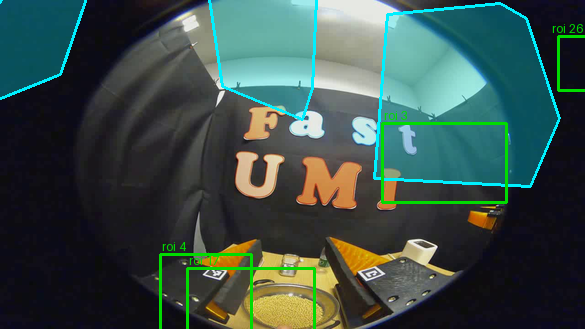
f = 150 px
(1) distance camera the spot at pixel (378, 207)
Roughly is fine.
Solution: 798 mm.
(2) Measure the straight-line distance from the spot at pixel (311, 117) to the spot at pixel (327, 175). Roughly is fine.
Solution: 456 mm.
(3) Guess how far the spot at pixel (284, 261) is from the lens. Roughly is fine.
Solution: 542 mm.
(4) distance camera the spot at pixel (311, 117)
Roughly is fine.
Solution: 941 mm.
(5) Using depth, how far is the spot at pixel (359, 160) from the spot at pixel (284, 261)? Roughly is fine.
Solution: 791 mm.
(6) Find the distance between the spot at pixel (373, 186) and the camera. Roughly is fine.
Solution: 829 mm.
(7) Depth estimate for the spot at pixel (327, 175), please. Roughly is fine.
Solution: 864 mm.
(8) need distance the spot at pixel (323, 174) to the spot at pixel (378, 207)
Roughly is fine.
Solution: 448 mm.
